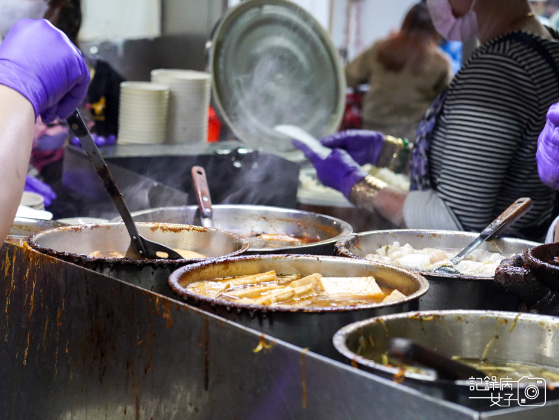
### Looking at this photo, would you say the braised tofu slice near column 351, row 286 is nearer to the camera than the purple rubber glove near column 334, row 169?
Yep

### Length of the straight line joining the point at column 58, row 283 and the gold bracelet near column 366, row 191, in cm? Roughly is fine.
87 centimeters

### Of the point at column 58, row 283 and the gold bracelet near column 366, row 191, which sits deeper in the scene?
The gold bracelet near column 366, row 191

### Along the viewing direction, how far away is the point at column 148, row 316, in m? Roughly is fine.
1.06 meters

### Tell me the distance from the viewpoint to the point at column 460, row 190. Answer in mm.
1664 millimeters

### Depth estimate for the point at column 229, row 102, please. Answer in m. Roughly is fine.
2.16 meters

